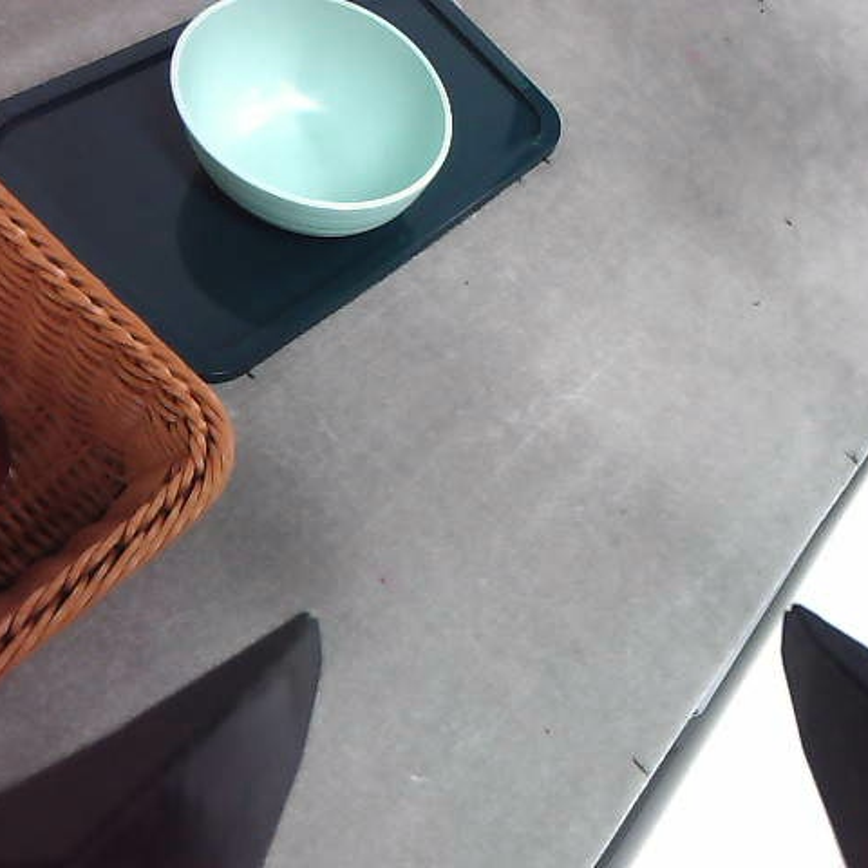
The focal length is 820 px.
Question: Give the along-axis distance from the fingertip plane to the dark tray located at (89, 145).
Answer: 0.296m from the fingertips.

Question: What forward distance along the gripper's axis separates the fingertips from the basket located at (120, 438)?
Answer: About 0.192m, forward only.

Question: Is the basket to the gripper's left or to its right?
Answer: Pretty sure it's left.

Question: Where do I need to move, side to side and up and down, to be pointing at the dark tray?
Answer: Move the gripper 0.214m to the left and 0.063m up.

